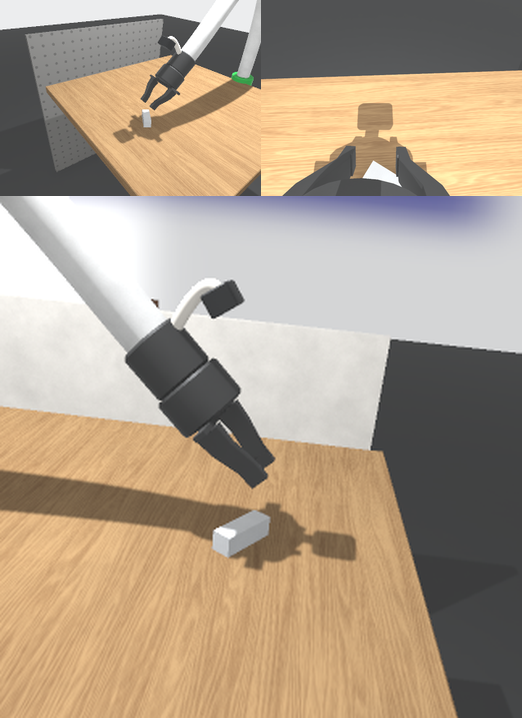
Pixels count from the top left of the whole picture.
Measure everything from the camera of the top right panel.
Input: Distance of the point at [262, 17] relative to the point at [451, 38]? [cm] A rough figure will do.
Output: That's roughly 155 centimetres.
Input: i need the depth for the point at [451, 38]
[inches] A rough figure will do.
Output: Looks like 54 inches.
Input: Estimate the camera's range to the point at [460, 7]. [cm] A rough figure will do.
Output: About 164 centimetres.
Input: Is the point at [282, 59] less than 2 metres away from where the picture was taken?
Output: Yes.
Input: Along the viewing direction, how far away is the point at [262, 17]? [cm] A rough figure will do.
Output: Somewhere near 143 centimetres.
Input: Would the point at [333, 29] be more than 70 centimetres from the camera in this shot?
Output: Yes.
